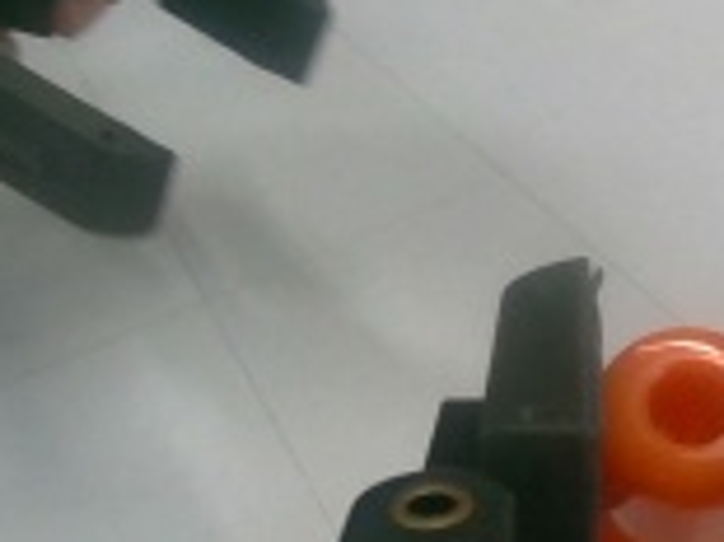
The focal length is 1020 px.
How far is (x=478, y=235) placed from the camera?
11.07 inches

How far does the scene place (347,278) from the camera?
28.0cm

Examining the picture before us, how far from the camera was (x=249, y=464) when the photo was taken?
233 millimetres

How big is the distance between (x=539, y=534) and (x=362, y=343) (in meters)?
0.185

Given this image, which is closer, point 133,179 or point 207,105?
point 133,179

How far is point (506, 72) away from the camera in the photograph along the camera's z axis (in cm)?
35.6

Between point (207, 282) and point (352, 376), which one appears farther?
point (207, 282)

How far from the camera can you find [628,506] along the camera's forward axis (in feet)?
0.288

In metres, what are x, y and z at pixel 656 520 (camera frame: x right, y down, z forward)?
(0.026, 0.022, 0.087)

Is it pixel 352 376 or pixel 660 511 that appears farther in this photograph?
pixel 352 376

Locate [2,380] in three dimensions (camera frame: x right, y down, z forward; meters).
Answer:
(-0.088, 0.028, 0.281)

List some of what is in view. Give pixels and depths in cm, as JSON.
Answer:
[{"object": "orange spool-shaped stamp", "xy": [688, 432], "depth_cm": 8.7}]

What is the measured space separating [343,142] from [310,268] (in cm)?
6.7

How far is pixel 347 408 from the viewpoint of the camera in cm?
24.0

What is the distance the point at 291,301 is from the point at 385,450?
6.6 centimetres

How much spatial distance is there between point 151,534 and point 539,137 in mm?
165

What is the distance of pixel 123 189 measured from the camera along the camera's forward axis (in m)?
0.196

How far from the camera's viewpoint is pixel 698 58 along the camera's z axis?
33.3cm
